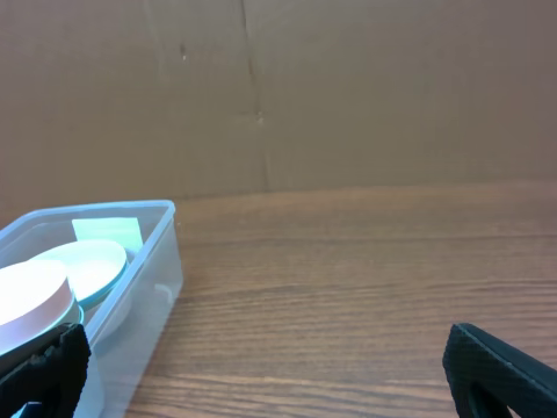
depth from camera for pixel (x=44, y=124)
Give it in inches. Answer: ~24.7in
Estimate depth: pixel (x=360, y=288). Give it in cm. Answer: ~39.6cm
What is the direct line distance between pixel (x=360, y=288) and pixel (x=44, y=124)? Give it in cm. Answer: ~58.7cm
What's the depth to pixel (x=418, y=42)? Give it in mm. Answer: ~518mm
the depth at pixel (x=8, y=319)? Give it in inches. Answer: ~8.3in
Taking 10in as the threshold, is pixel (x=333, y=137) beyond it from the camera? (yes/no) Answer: Yes
